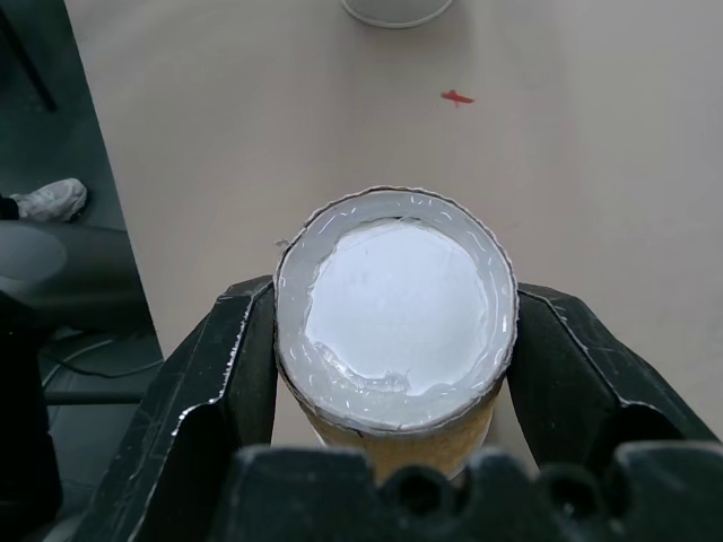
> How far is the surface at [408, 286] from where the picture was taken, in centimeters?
9.5cm
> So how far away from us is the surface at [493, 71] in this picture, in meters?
0.234m
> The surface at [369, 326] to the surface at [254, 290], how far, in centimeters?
2.5cm
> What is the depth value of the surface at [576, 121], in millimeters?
213mm
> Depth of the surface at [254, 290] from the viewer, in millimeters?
91mm
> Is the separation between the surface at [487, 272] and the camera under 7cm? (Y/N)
N
